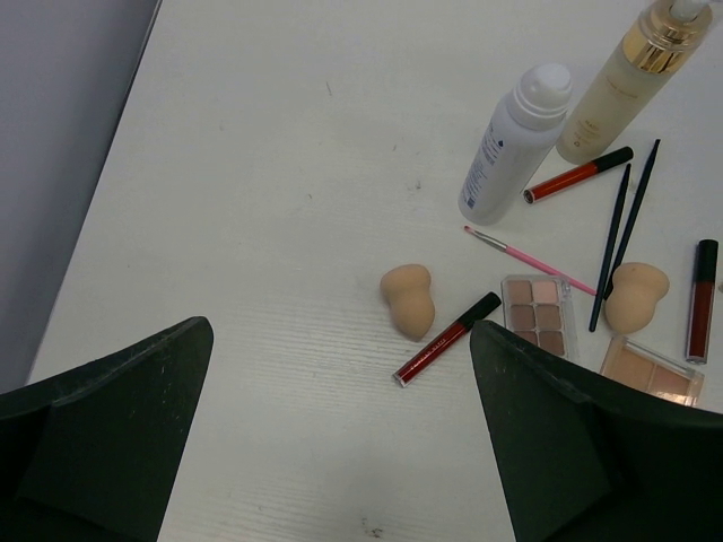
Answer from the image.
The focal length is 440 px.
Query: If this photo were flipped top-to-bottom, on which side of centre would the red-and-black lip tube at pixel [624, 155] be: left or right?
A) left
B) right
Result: B)
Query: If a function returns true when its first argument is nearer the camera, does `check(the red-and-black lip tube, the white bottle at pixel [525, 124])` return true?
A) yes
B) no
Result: B)
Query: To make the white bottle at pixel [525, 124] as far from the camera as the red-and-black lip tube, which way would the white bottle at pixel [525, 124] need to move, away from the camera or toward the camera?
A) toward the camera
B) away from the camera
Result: B)
